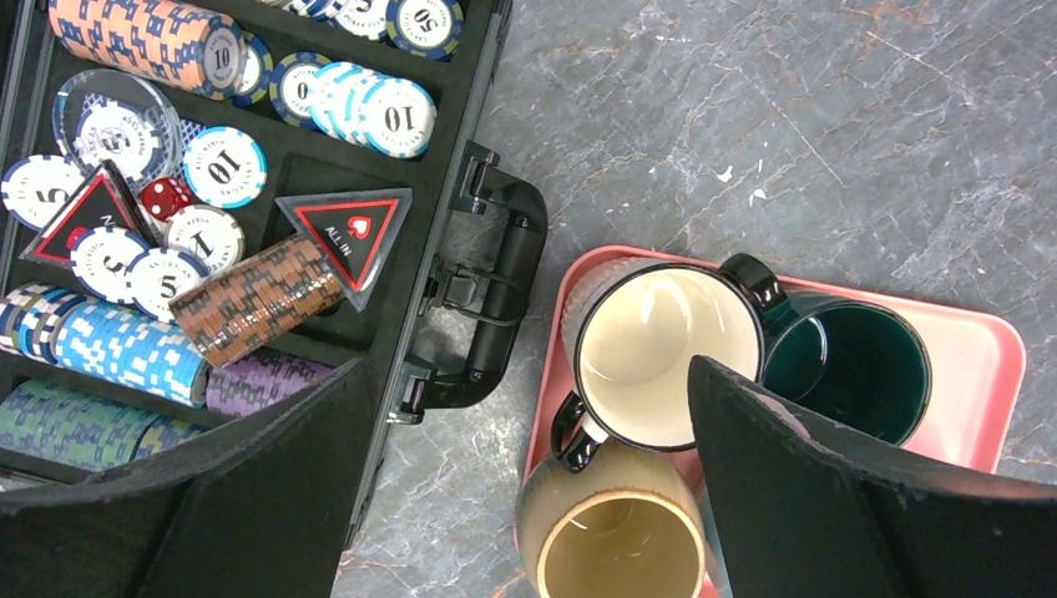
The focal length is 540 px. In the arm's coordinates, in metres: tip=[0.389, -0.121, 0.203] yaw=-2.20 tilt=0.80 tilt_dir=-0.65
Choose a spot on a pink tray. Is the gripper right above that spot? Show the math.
Pink tray: pixel (974, 343)
Where the gripper would land: (526, 307)
Error right in the picture ≈ 0.294 m
Error up in the picture ≈ -0.028 m
Picture right, in the arm's axes = (cos(yaw), sin(yaw)) = (cos(-2.20), sin(-2.20)) = (-0.589, -0.808)
Picture up, in the arm's axes = (-sin(yaw), cos(yaw)) = (0.808, -0.589)
Move = error right × picture right + error up × picture up = 0.294 × (-0.589, -0.808) + (-0.028) × (0.808, -0.589) = (-0.196, -0.221) m
Goal = tip + move = (0.389, -0.121) + (-0.196, -0.221) = (0.193, -0.342) m
Distance to move = √((-0.196)² + (-0.221)²) = 0.295 m
Lined up (within 0.02 m)? 0.295 ≥ 0.02, so no
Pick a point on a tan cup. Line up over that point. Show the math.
Tan cup: pixel (611, 532)
Where the gripper would land: (526, 307)
Error right in the picture ≈ 0.052 m
Error up in the picture ≈ -0.144 m
Picture right, in the arm's axes = (cos(yaw), sin(yaw)) = (cos(-2.20), sin(-2.20)) = (-0.589, -0.808)
Picture up, in the arm's axes = (-sin(yaw), cos(yaw)) = (0.808, -0.589)
Move = error right × picture right + error up × picture up = 0.052 × (-0.589, -0.808) + (-0.144) × (0.808, -0.589) = (-0.147, 0.043) m
Goal = tip + move = (0.389, -0.121) + (-0.147, 0.043) = (0.242, -0.078) m
Distance to move = √((-0.147)² + 0.043²) = 0.153 m
Lined up already (within 0.02 m)? 0.153 ≥ 0.02, so no
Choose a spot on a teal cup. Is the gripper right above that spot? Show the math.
Teal cup: pixel (845, 355)
Where the gripper would land: (526, 307)
Error right in the picture ≈ 0.192 m
Error up in the picture ≈ -0.031 m
Picture right, in the arm's axes = (cos(yaw), sin(yaw)) = (cos(-2.20), sin(-2.20)) = (-0.589, -0.808)
Picture up, in the arm's axes = (-sin(yaw), cos(yaw)) = (0.808, -0.589)
Move = error right × picture right + error up × picture up = 0.192 × (-0.589, -0.808) + (-0.031) × (0.808, -0.589) = (-0.138, -0.137) m
Goal = tip + move = (0.389, -0.121) + (-0.138, -0.137) = (0.251, -0.258) m
Distance to move = √((-0.138)² + (-0.137)²) = 0.194 m
Lined up (within 0.02 m)? 0.194 ≥ 0.02, so no
